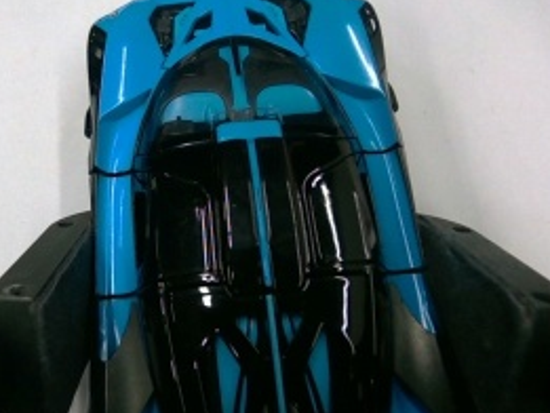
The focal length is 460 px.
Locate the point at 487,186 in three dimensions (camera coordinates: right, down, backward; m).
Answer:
(0.053, -0.005, -0.125)

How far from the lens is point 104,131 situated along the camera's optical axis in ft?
0.262

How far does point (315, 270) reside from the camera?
0.074 meters

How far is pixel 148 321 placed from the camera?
0.233ft

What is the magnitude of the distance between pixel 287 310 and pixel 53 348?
3.5cm

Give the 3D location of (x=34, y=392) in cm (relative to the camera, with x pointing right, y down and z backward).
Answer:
(-3.4, 2.7, -6.1)

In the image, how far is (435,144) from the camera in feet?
0.418

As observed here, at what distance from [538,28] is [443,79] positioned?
37mm

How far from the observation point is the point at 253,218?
0.074 metres

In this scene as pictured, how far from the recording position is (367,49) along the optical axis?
9.0cm

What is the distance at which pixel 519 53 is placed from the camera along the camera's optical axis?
14.3 centimetres

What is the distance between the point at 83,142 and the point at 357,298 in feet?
0.265

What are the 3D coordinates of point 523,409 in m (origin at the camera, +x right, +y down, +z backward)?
(0.035, 0.029, -0.070)

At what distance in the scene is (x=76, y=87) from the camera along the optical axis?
120mm

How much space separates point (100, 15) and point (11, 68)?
0.099 ft

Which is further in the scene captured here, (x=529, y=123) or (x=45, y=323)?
(x=529, y=123)

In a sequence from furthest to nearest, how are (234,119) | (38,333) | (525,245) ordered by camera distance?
1. (525,245)
2. (234,119)
3. (38,333)

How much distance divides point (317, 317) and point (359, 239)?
1.5 centimetres

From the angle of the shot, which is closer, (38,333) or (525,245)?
(38,333)

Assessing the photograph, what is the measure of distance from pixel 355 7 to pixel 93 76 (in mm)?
53

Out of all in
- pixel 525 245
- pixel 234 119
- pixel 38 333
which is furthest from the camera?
pixel 525 245

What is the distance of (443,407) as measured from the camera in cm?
7.4
